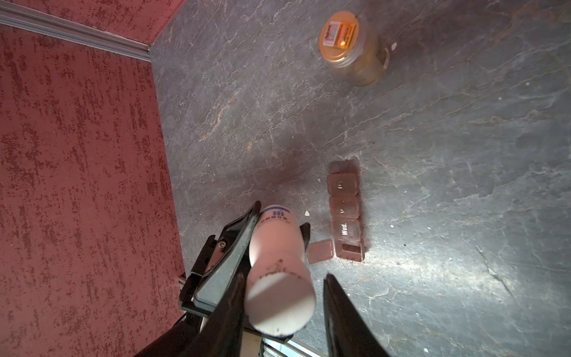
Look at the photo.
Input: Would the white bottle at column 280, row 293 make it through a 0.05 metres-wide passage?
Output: yep
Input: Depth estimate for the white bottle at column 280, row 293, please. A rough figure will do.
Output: 9 centimetres
